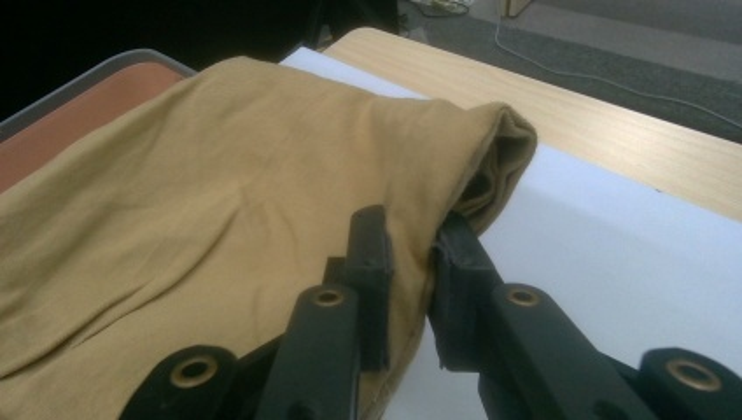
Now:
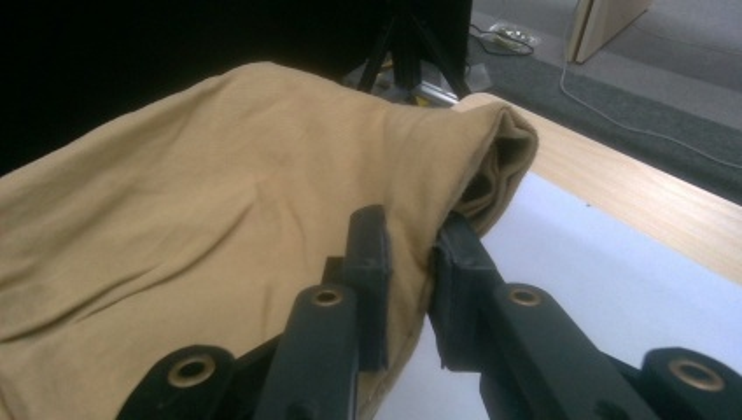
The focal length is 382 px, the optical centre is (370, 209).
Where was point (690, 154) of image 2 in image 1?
[615, 91]
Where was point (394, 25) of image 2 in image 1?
out of view
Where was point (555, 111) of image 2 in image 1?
[491, 64]
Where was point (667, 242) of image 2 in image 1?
hidden
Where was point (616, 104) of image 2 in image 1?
[548, 51]
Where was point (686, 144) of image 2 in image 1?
[612, 81]
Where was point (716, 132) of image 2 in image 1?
[638, 67]
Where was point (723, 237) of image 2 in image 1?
[546, 113]
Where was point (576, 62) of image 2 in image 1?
[509, 16]
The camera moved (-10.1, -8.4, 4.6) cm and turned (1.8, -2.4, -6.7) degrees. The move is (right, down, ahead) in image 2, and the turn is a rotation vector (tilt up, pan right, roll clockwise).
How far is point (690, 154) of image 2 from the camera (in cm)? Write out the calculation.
Same point in image 1: (615, 91)
Lens distortion: small
Without the rotation = (615, 91) rotated by (-1.8, 2.4, 6.7) degrees = (648, 132)
Disparity in x = 648 - 690 = -42 px
Pixels from centre = 648 - 370 = 278 px
Depth = (focal length * move right - pixels from centre * move ahead) / disparity = (382 * (-10.1) - 278 * 4.6) / (-42) = (-3858.2 - 1278.8) / (-42) = -5137 / (-42) = 122.3 cm
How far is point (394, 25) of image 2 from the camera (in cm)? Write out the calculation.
Same point in image 1: out of view, so can't triangulate
Depth ≈ 132.0 cm
